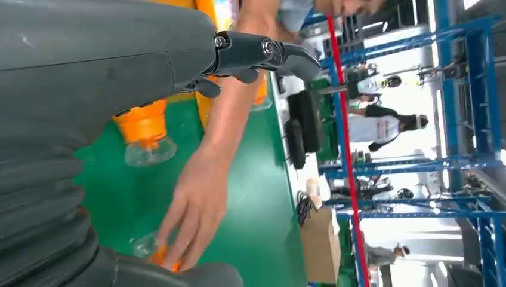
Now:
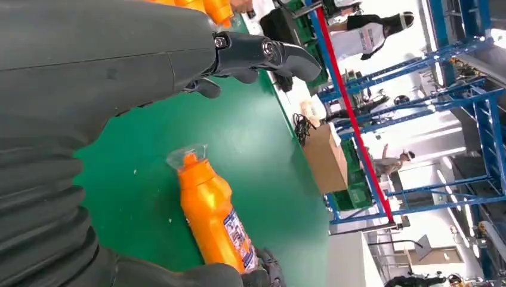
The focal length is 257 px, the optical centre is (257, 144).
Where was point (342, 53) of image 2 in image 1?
[356, 135]
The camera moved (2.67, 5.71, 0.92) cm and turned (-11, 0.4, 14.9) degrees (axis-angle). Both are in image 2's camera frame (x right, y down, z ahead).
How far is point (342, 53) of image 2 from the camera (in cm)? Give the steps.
Match in image 1: (356, 135)
Lens distortion: small
Corrected for the turn = (356, 135) rotated by (11, -0.4, -14.9) degrees = (345, 59)
Parallax in y = 59 - 53 = 6 px, too small to triangulate
Depth ≈ 228.4 cm
